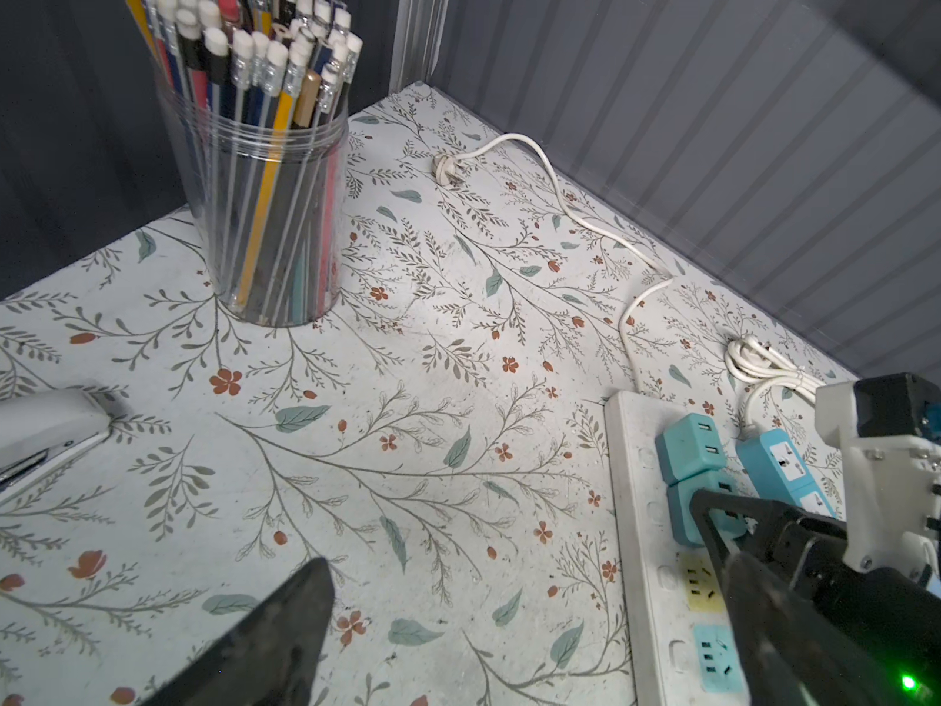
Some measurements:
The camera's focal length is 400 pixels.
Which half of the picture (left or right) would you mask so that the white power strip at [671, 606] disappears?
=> right
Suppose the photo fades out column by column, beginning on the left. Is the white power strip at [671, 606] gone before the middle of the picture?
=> no
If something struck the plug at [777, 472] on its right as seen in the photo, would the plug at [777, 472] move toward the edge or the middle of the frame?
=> the middle
